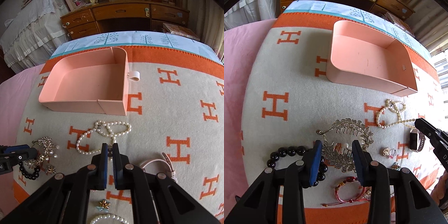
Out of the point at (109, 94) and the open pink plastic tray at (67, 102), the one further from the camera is the point at (109, 94).
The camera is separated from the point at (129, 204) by 0.115 meters.
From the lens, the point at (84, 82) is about 0.224 meters away.
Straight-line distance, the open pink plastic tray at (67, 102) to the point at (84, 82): 0.083 meters.
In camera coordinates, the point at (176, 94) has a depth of 0.172 meters.
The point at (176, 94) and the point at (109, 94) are 0.128 meters apart.
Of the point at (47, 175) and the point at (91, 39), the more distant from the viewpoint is the point at (91, 39).
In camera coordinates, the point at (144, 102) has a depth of 0.179 meters.
